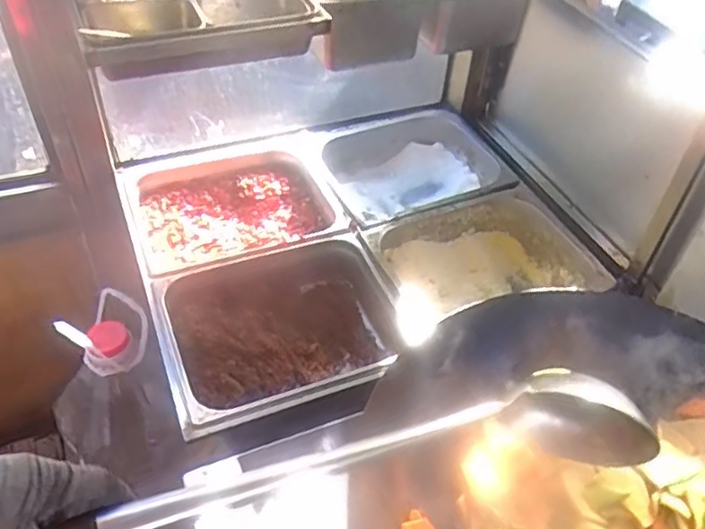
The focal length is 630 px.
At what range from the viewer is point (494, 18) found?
984 mm

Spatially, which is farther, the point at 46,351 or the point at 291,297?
the point at 46,351

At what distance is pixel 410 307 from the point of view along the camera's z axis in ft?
3.403

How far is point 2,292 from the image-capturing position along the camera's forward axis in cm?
115.9

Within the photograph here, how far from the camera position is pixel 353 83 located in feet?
3.956

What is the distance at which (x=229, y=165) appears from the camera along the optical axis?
3.844 feet

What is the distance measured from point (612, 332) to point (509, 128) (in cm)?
74.5

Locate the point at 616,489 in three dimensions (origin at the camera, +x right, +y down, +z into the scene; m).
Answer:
(0.251, 0.213, 0.603)

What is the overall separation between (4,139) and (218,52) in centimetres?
47.3

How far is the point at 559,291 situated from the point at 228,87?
2.273 feet

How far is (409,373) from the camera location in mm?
638

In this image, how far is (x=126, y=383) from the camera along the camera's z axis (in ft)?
3.507

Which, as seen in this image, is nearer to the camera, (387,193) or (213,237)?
(213,237)

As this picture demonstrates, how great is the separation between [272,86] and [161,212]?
0.300 meters

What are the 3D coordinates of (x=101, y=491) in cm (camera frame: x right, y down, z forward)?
(-14.6, 13.2, 36.9)

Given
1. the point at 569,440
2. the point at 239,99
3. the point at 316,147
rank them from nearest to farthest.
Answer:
the point at 569,440 → the point at 239,99 → the point at 316,147

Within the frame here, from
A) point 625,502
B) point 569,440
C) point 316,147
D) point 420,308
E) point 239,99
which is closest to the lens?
point 569,440

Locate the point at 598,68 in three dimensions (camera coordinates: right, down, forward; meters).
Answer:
(0.466, -0.371, 1.201)

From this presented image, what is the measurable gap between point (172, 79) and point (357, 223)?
1.253ft

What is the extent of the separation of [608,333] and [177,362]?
1.762ft

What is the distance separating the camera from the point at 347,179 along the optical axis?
4.273 feet

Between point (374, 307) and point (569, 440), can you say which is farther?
point (374, 307)

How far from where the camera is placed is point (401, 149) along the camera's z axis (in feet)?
4.281
